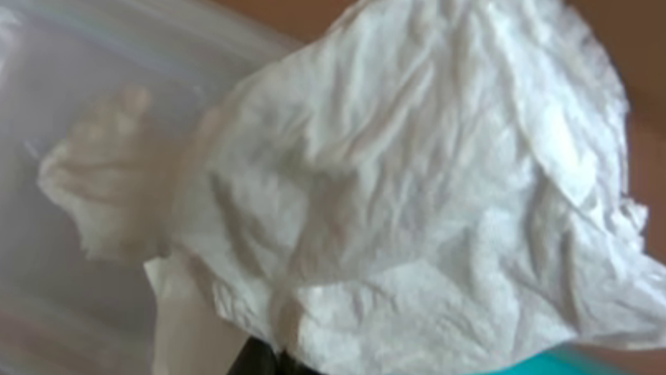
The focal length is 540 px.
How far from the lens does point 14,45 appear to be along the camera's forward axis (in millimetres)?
330

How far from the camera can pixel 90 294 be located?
323 mm

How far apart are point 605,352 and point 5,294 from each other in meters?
0.392

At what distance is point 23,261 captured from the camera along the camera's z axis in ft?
1.040

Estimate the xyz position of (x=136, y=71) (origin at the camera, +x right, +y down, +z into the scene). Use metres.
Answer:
(-0.130, -0.076, 0.341)

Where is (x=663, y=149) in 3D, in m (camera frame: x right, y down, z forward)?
(0.236, -0.028, 0.407)

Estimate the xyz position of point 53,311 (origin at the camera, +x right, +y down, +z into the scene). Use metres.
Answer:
(-0.173, 0.077, 0.318)

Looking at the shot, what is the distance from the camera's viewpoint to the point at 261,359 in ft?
0.271

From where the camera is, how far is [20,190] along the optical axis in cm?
32.1

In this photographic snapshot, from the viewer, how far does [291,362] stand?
0.269 feet

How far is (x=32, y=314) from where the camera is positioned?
317 millimetres

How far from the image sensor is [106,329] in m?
0.323

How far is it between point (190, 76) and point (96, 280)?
5.59 inches

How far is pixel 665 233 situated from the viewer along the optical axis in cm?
40.1
